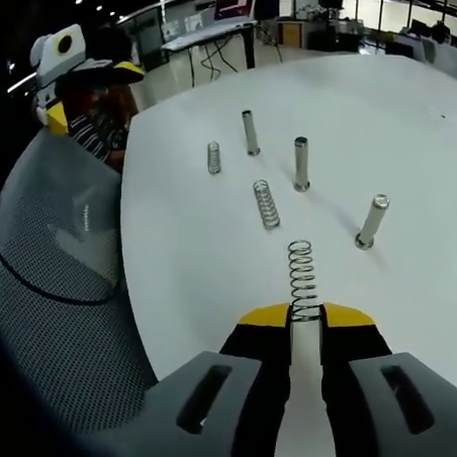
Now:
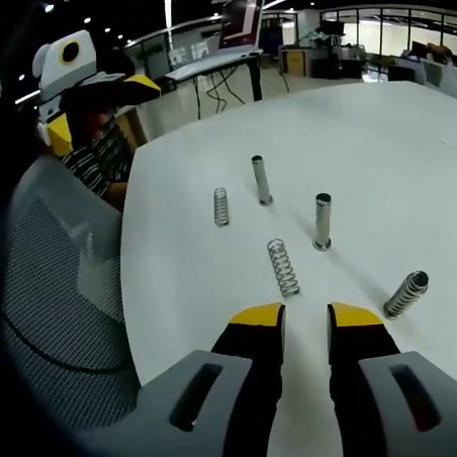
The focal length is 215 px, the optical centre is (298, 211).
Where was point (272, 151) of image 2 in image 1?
[262, 109]
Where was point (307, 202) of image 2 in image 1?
[289, 149]
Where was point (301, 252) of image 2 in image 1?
[284, 193]
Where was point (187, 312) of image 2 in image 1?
[179, 248]
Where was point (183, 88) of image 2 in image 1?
[176, 59]
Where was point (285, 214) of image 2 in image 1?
[271, 163]
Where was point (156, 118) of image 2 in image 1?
[148, 91]
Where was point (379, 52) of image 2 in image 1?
[378, 27]
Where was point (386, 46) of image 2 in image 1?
[386, 21]
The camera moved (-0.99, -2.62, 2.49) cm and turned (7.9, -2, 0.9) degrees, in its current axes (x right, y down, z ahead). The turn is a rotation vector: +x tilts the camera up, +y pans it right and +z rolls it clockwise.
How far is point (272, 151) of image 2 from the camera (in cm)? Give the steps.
In image 1: (262, 109)
Lens distortion: too large to triangulate
Depth ≈ 33.6 cm
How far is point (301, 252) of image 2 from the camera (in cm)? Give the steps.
In image 1: (284, 193)
Lens distortion: small
With the camera's turn undone = (284, 193) rotated by (-7.9, 2, -0.9) degrees = (292, 223)
Shift in y = 223 - 252 = -29 px
Pixels from centre = 223 - 211 = 12 px
Depth = (focal length × move down - pixels from centre × move ahead) / shift = (215 × (-2.62) - 12 × 2.49) / (-29) = (-563.3 - 29.88) / (-29) = -593.18 / (-29) = 20.5 cm
